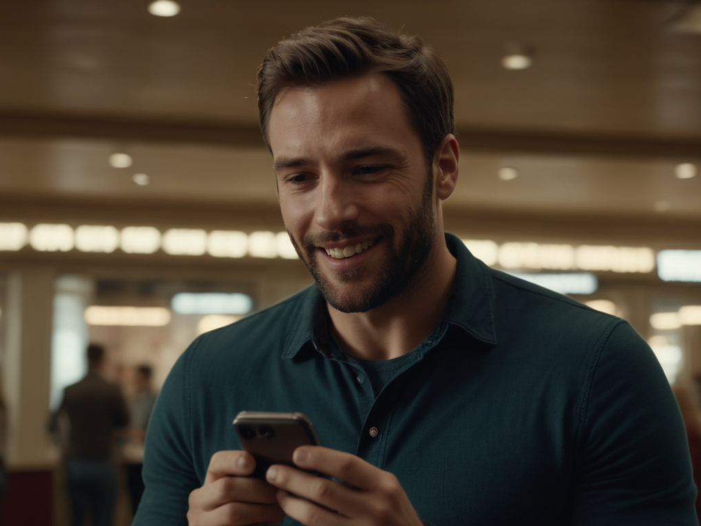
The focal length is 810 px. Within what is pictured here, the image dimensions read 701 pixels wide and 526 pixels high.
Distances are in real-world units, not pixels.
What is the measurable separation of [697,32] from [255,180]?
3.87 metres

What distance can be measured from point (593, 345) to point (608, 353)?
0.02 metres

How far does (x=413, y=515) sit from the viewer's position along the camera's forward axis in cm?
93

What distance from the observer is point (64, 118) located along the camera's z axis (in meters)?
5.34

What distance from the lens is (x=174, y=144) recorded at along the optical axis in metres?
5.49

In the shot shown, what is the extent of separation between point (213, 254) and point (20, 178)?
6.45 ft

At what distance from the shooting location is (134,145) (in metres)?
5.50

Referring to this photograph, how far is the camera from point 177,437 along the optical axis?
1250mm

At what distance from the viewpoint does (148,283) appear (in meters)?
7.89

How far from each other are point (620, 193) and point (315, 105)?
22.4 feet

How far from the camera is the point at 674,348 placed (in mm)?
8983

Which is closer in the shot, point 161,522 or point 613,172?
point 161,522

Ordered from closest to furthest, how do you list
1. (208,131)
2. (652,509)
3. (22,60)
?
(652,509) → (22,60) → (208,131)

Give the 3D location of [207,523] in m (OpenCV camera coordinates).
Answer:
(-0.17, 0.32, 0.97)

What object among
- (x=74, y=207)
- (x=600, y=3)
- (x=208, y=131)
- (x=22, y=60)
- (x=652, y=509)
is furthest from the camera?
(x=74, y=207)

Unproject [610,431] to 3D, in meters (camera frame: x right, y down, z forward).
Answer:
(0.33, 0.22, 1.04)

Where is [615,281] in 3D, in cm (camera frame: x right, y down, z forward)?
(285, 20, 873)

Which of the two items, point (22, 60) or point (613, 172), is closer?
point (22, 60)

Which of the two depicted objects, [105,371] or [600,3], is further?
[105,371]

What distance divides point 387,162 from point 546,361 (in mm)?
346

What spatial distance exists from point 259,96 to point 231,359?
1.37 feet

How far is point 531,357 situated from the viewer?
3.65ft

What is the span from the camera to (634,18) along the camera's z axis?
3740 mm
